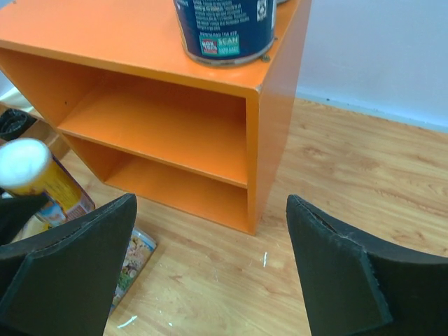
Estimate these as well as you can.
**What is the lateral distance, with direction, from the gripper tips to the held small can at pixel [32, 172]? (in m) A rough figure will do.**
0.21 left

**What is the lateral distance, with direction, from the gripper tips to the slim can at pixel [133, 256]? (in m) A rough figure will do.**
0.14 left

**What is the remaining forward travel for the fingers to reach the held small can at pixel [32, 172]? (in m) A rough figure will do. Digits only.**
0.11

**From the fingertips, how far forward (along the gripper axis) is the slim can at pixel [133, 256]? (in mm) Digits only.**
94

